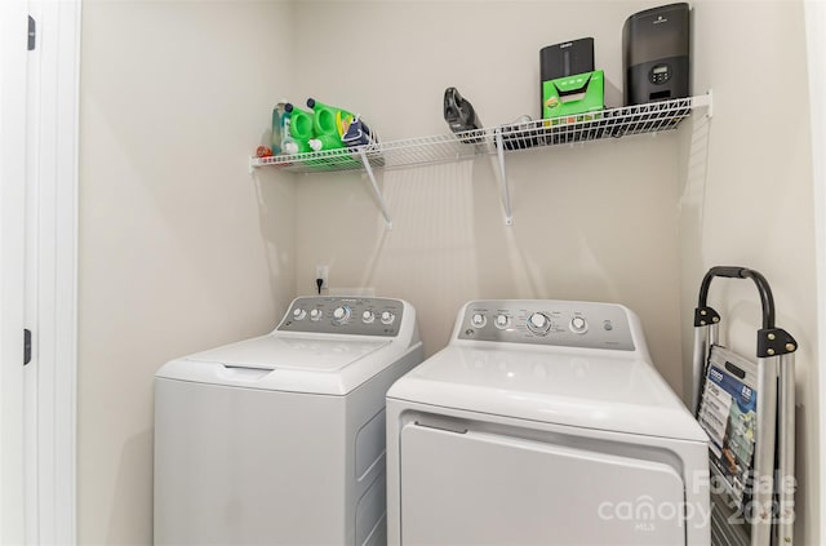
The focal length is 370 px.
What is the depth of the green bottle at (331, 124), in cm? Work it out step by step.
Edge pixels: (314, 99), (314, 151)
Actual size ≈ 23.3 cm
Size in the image = 151 − 99 = 52 px
Distance from the camera = focal length × actual size / size in the image = 370 × 23.3 / 52 = 165.8 cm
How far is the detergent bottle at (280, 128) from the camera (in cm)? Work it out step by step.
Edge pixels: (281, 101), (278, 154)
Actual size ≈ 24.7 cm
Size in the image = √((281 − 278)² + (154 − 101)²) = 53 px
Distance from the camera = focal length × actual size / size in the image = 370 × 24.7 / 53 = 172.4 cm
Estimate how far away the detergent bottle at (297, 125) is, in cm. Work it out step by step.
Edge pixels: (298, 106), (298, 153)
Actual size ≈ 21.0 cm
Size in the image = 153 − 106 = 47 px
Distance from the camera = focal length × actual size / size in the image = 370 × 21.0 / 47 = 165.3 cm
